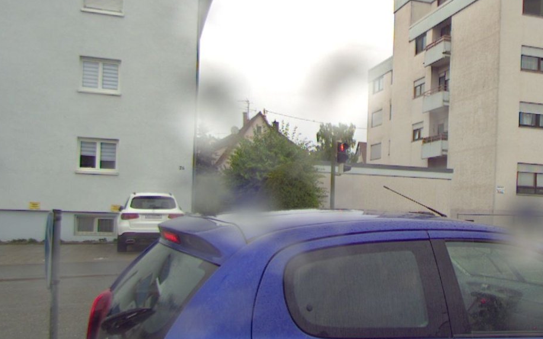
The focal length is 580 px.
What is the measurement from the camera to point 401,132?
3904 centimetres

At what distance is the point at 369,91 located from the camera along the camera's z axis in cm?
5101

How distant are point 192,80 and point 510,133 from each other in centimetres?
1629

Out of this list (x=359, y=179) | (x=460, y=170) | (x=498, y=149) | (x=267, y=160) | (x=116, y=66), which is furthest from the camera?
(x=460, y=170)

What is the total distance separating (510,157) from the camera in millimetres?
28228

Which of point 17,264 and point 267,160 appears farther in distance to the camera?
point 17,264

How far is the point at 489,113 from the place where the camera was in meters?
28.6

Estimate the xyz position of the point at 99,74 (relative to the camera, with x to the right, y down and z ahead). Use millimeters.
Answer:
(-5756, -3085, 21221)

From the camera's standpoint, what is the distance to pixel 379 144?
48.1 meters

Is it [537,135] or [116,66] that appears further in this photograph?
[537,135]

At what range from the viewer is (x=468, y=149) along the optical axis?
1198 inches

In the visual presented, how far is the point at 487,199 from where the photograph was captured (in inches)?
1115

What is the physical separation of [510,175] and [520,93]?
4.07 metres

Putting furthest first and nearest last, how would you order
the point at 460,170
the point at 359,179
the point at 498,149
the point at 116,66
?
the point at 460,170 → the point at 498,149 → the point at 116,66 → the point at 359,179

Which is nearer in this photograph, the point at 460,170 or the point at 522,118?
the point at 522,118

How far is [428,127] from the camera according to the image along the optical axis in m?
35.6

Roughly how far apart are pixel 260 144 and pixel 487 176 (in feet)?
48.7

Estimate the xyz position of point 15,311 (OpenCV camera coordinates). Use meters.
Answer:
(-8.19, 4.46, 20.00)

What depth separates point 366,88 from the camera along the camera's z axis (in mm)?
51774

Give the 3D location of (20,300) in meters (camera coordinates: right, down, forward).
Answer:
(-8.04, 4.13, 20.03)

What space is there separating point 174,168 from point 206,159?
43.5 metres

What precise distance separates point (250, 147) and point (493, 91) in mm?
15837

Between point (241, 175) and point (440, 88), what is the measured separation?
19209 millimetres
